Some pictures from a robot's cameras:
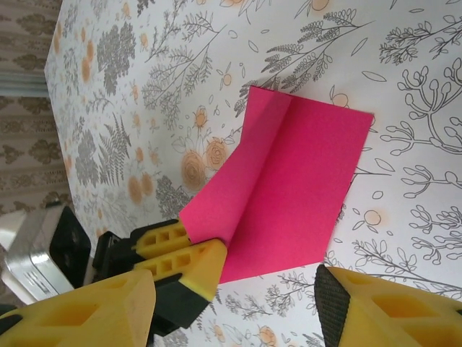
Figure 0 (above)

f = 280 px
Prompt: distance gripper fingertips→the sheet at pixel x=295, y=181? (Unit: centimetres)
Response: Roughly 10.4 cm

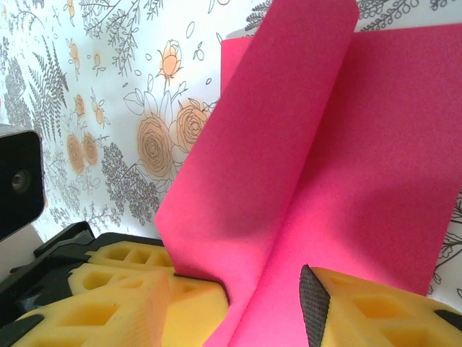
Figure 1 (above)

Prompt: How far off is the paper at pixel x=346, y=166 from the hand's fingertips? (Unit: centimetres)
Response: Roughly 5.4 cm

